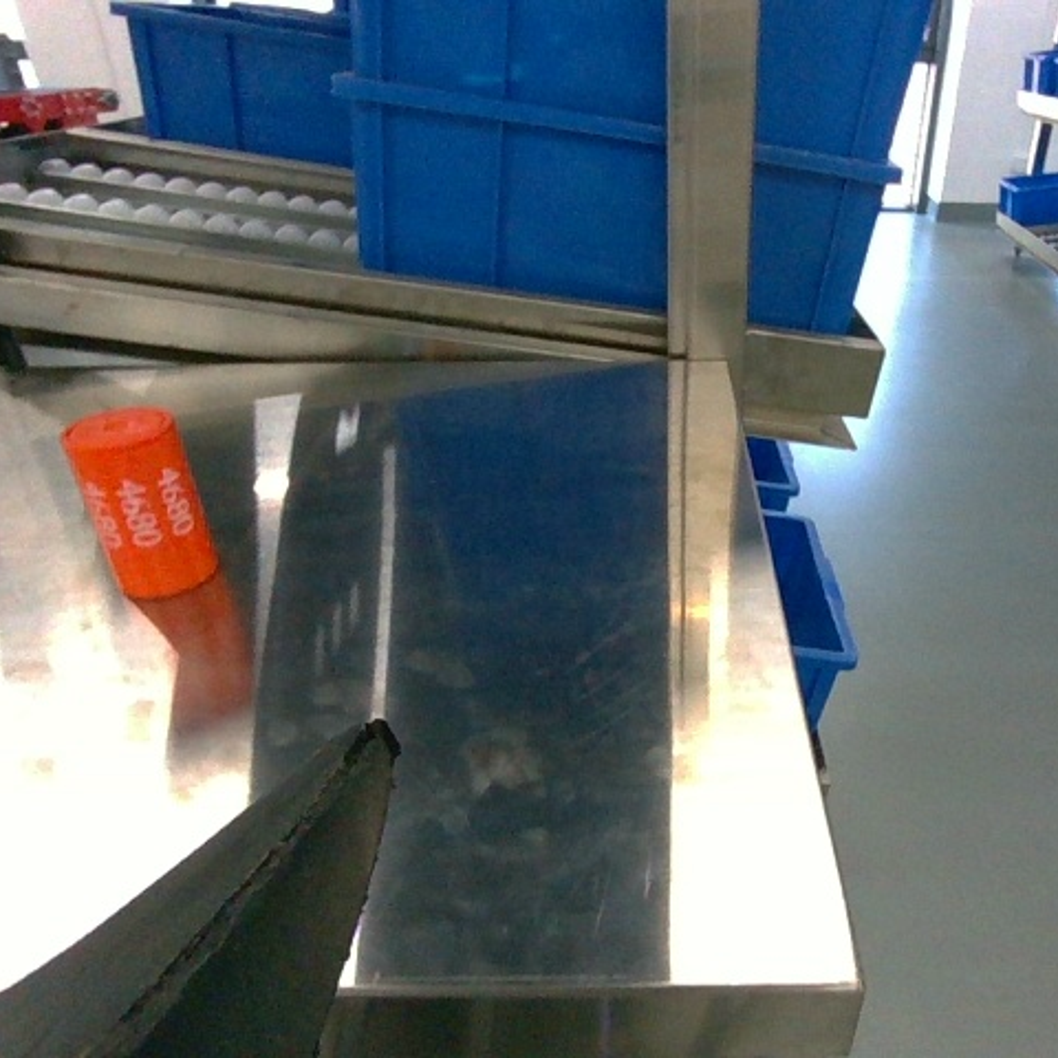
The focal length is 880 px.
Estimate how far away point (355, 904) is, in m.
0.092
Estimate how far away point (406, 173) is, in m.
0.765
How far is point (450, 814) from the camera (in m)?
0.319
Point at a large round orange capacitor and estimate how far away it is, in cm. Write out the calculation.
Position in the image: (126, 452)
Edge pixels: (110, 411), (180, 591)
Span in pixels = sqrt((180 - 110)^2 + (591 - 411)^2) = 193 px
True span ≈ 9.3 cm
Distance = focal length * true span / span in pixels = 880 * 9.3 / 193 = 42.4 cm
